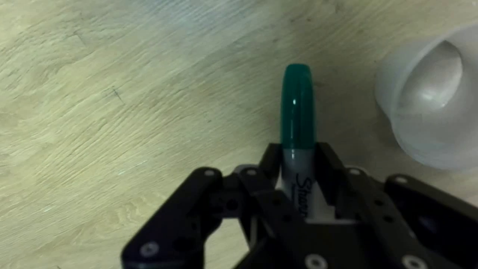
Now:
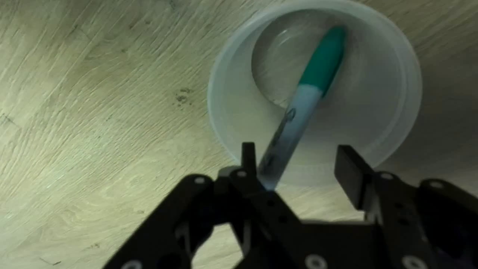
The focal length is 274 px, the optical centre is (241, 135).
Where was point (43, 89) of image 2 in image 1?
[174, 66]
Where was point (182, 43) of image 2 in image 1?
[331, 42]
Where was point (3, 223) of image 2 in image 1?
[33, 218]
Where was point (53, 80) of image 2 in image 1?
[189, 58]
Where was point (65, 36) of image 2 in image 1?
[225, 18]
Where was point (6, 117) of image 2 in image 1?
[114, 90]
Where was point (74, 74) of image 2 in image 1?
[215, 55]
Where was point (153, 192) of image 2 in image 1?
hidden
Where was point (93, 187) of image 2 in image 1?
[174, 177]
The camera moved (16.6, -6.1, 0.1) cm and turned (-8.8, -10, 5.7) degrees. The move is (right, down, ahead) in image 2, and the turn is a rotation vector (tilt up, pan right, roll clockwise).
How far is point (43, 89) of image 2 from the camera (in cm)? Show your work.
Match in image 1: (174, 66)
Lens distortion: small
Corrected for the turn = (174, 66) rotated by (8.8, 10, -5.7) degrees = (212, 27)
Parallax in x = 212 - 43 = 169 px
Pixels from centre = 212 - 241 = -29 px
Depth = (focal length × move right - pixels from centre × move ahead) / parallax = (274 × 16.6 - (-29) × 0.1) / 169 = (4548.4 - (-2.9)) / 169 = 4551.3 / 169 = 26.9 cm
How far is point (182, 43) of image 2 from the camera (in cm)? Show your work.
Match in image 1: (331, 42)
Lens distortion: small
Corrected for the turn = (331, 42) rotated by (8.8, 10, -5.7) degrees = (383, -30)
Parallax in x = 383 - 182 = 201 px
Pixels from centre = 383 - 241 = 142 px
Depth = (focal length × move right - pixels from centre × move ahead) / parallax = (274 × 16.6 - 142 × 0.1) / 201 = (4548.4 - 14.2) / 201 = 4534.2 / 201 = 22.6 cm
